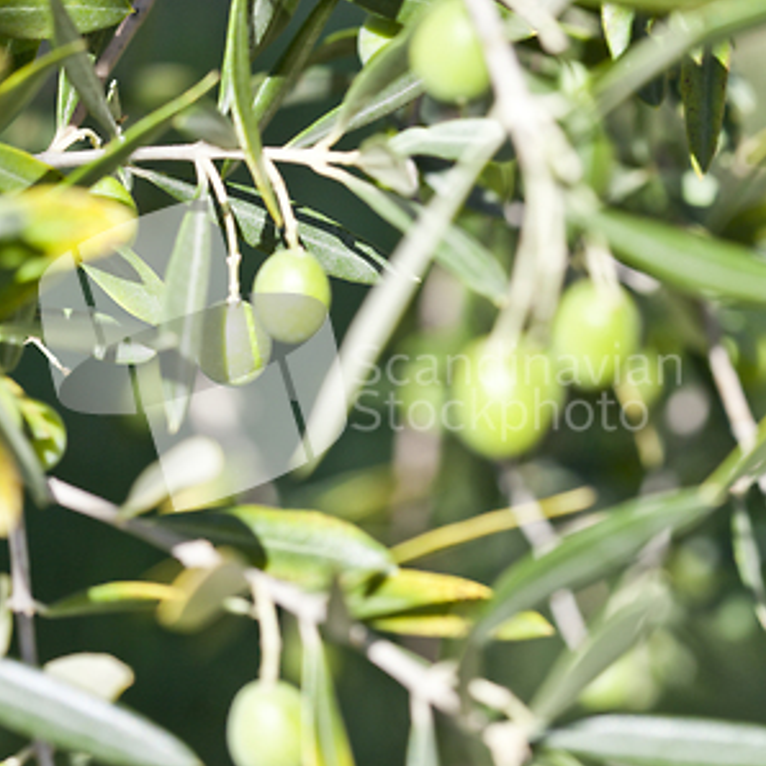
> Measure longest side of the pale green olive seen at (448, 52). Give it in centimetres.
The span of the pale green olive seen at (448, 52) along its longest direction is 1.7 centimetres.
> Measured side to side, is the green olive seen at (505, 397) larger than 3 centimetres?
no
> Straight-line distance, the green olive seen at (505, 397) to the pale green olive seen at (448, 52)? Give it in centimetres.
The Euclidean distance from the green olive seen at (505, 397) to the pale green olive seen at (448, 52) measures 5.9 centimetres.
